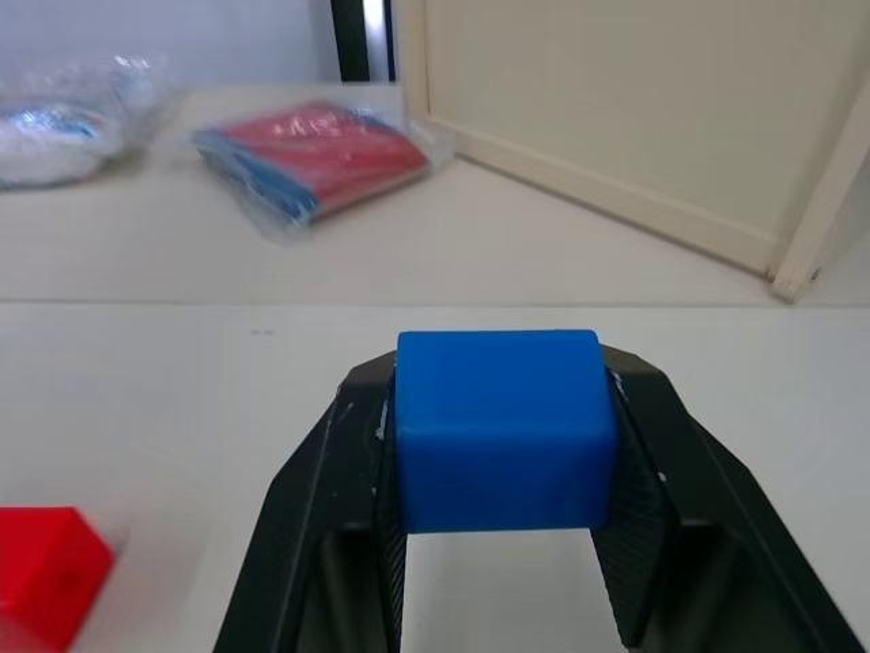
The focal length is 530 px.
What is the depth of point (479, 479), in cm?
7.0
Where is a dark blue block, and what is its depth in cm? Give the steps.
Location: (500, 429)
Endpoints: (396, 432), (616, 430)
Apparent span = √((616 − 396)² + (432 − 430)²) = 220 px
Real span ≈ 2.8 cm
Distance from the camera = focal length × real span ÷ apparent span = 530 × 2.8 ÷ 220 = 6.7 cm
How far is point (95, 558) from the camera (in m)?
0.149
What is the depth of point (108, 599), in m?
0.148
